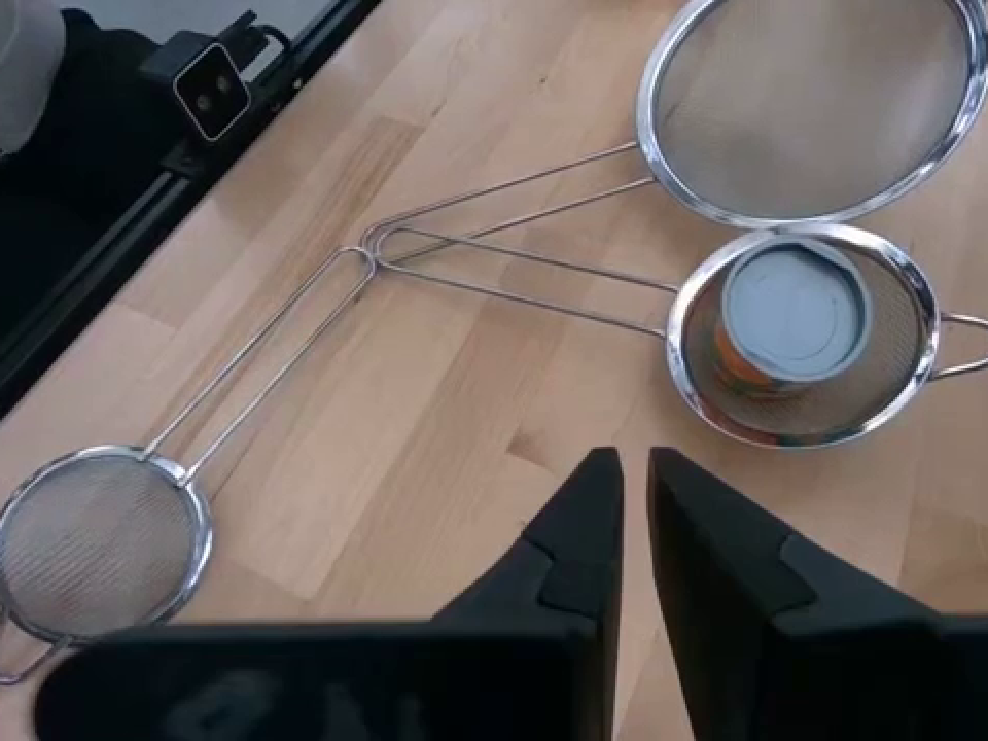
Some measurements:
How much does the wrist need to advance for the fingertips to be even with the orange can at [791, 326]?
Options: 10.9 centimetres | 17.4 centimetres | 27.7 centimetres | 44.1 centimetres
17.4 centimetres
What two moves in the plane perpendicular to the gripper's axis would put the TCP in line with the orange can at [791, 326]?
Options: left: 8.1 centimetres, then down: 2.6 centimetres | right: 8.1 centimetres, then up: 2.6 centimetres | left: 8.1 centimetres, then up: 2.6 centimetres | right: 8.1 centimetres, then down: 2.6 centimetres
right: 8.1 centimetres, then down: 2.6 centimetres
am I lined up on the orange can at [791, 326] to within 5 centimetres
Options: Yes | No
No
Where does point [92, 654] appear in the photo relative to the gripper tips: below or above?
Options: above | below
below
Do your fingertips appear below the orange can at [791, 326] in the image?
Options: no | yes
yes
